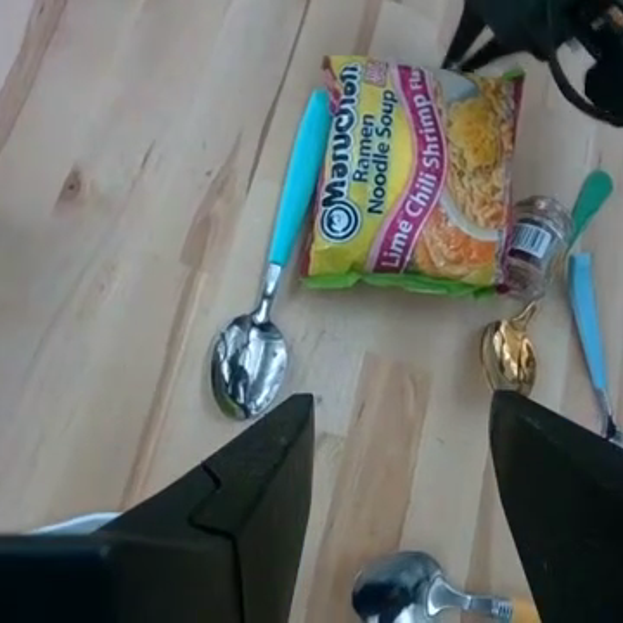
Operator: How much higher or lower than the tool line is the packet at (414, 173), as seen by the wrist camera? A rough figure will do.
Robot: up 25 mm
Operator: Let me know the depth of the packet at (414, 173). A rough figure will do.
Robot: about 295 mm
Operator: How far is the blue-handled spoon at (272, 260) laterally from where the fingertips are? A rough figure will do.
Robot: left 54 mm
